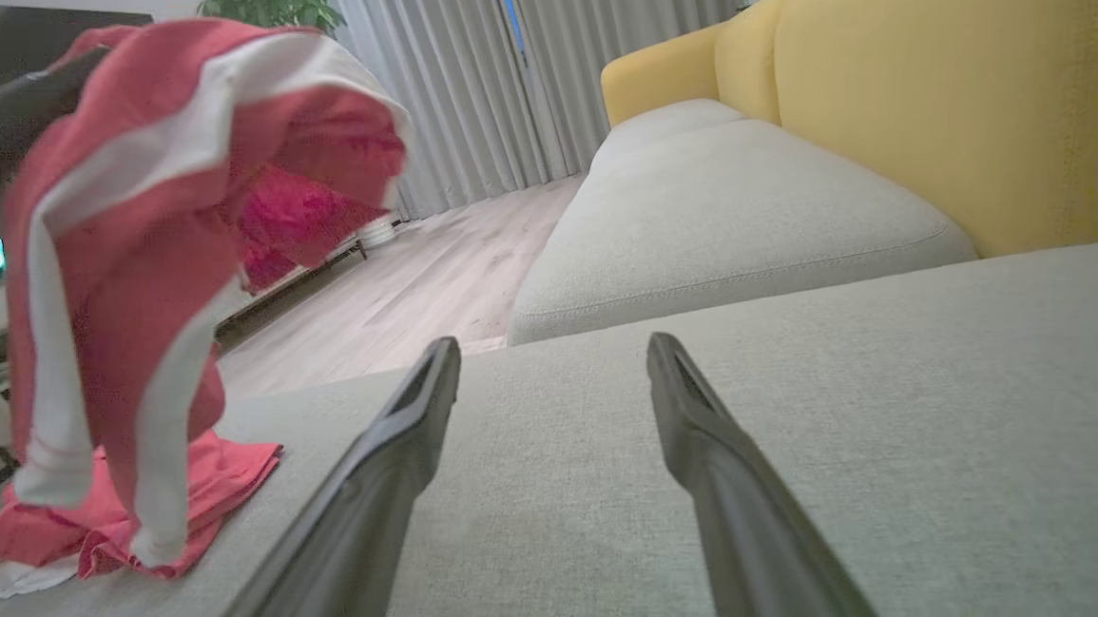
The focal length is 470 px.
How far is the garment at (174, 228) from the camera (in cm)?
15.9
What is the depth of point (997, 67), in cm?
43.7
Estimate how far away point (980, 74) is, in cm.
46.2
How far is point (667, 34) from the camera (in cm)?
305.8
